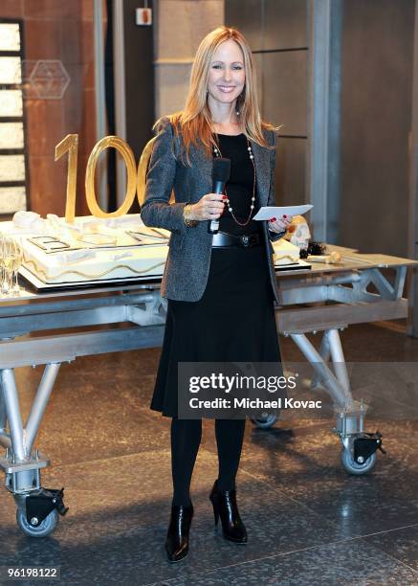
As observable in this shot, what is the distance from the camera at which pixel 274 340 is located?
3295 mm

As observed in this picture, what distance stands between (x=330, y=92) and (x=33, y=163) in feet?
6.96

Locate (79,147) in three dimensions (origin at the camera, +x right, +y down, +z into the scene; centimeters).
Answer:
(-93, -105, 719)

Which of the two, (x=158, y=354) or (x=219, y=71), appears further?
(x=158, y=354)

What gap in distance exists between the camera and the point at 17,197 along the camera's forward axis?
6.92m

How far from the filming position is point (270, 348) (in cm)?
329

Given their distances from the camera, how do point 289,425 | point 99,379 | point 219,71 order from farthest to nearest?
point 99,379 > point 289,425 > point 219,71

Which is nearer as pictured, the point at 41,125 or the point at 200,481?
the point at 200,481

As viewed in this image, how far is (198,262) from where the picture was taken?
121 inches

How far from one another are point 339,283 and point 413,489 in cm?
90

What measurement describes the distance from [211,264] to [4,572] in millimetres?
1160

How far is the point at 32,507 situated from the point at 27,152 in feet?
13.2

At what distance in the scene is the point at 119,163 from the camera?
7.20m

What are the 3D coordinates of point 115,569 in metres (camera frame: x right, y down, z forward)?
(-0.30, 0.87, 3.16)

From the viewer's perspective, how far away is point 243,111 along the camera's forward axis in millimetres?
3191

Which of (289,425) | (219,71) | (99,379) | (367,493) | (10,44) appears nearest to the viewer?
(219,71)

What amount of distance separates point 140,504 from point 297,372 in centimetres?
159

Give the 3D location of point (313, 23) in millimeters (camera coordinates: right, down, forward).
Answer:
(710, -1832, 6777)

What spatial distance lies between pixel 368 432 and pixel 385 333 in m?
2.46

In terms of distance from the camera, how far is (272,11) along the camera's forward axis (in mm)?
7059

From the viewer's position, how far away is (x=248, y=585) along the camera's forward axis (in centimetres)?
304

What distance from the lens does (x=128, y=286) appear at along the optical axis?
11.5ft

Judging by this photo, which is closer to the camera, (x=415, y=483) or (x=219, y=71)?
(x=219, y=71)
